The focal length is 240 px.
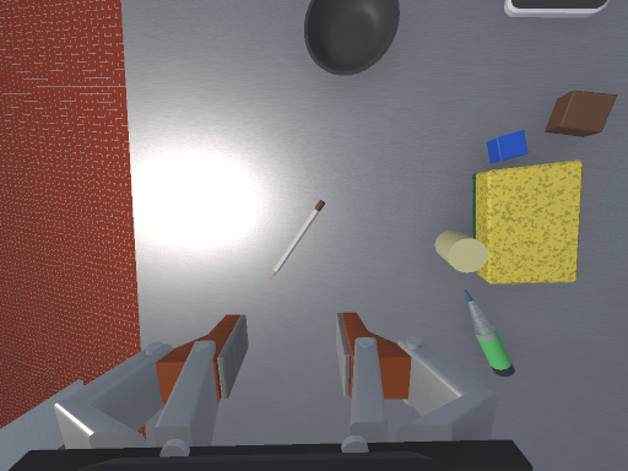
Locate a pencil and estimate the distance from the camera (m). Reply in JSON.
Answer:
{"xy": [298, 237], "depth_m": 0.268}

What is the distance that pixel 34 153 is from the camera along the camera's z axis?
1429mm

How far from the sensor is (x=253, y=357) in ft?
1.043

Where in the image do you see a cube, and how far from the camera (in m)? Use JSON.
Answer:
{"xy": [507, 146], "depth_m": 0.199}

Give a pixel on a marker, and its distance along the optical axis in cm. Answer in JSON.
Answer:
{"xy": [490, 341], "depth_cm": 22.9}

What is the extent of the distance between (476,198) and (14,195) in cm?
243.1

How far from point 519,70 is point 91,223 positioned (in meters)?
1.914

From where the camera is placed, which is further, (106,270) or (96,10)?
(106,270)

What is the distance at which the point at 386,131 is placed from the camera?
0.774ft

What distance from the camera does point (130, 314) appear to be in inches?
57.92

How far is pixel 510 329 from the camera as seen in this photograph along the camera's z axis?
0.240 m

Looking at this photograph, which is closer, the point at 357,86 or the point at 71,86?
the point at 357,86

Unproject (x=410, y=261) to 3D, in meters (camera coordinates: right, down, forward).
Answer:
(0.100, 0.027, 0.252)

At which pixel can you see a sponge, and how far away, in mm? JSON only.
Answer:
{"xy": [529, 222], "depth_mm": 193}

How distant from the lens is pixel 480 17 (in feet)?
0.671

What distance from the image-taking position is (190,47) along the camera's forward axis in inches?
10.49

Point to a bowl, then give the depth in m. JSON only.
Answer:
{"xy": [350, 33], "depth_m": 0.225}

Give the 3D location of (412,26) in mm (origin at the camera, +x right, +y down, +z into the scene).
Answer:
(88, -187, 217)

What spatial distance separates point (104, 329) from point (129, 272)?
0.473m

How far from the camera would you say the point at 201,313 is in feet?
1.066

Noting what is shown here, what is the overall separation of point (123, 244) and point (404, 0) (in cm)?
168.3

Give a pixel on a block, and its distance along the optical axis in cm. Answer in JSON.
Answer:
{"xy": [580, 113], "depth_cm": 18.5}

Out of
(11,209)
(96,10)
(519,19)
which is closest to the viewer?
(519,19)
